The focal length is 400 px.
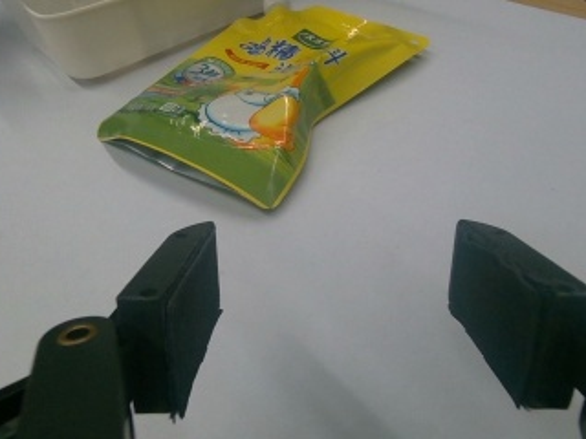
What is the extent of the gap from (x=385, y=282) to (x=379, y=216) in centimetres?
3.8

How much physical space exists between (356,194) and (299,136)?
0.043 m

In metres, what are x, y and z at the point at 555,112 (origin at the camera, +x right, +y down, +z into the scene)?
(0.161, -0.066, 0.238)

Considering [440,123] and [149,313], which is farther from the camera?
[440,123]

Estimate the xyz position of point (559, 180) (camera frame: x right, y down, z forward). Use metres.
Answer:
(0.137, -0.020, 0.201)

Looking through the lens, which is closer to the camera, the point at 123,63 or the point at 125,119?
the point at 125,119

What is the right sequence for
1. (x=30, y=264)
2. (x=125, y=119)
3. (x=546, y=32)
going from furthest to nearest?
1. (x=546, y=32)
2. (x=125, y=119)
3. (x=30, y=264)

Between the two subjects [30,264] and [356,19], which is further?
[356,19]

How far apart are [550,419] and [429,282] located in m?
0.063

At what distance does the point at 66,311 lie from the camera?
17.4 cm

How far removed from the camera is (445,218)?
190mm

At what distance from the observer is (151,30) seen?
0.992 ft

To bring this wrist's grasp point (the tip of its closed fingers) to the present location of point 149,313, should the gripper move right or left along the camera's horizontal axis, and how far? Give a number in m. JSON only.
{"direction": "left", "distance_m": 0.035}

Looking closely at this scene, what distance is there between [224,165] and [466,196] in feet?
0.399

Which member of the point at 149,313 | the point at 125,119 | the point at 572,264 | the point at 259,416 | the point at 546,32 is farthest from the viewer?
the point at 546,32

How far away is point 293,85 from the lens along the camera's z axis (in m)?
0.217

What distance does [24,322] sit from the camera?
172 mm

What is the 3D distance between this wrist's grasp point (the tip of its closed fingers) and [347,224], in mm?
81

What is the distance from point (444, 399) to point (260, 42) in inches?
10.28

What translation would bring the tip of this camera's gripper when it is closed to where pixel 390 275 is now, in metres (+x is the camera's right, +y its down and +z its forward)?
(0.031, 0.018, 0.059)

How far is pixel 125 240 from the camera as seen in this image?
198 mm

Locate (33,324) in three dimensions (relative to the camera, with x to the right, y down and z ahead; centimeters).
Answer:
(-11.1, 4.5, 17.1)

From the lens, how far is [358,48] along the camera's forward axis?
0.828 feet

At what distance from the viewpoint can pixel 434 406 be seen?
135 mm

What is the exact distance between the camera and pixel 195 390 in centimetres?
14.7

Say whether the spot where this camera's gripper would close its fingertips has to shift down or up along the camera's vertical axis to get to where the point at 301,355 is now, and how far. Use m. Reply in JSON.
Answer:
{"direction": "down", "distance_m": 0.045}

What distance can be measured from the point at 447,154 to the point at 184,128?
144 mm
